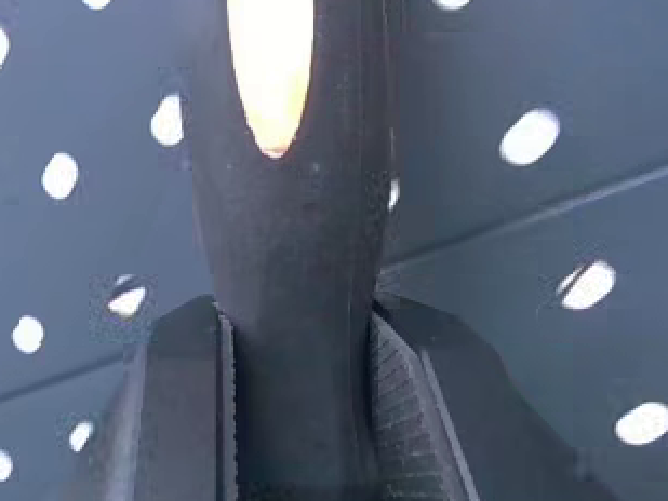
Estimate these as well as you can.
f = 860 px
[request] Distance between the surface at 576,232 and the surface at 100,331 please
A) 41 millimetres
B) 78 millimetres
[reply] B
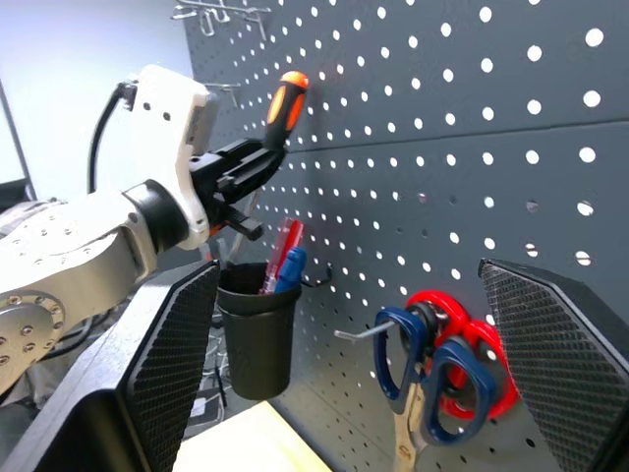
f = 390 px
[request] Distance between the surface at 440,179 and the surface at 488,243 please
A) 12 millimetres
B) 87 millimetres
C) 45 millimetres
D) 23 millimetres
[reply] C
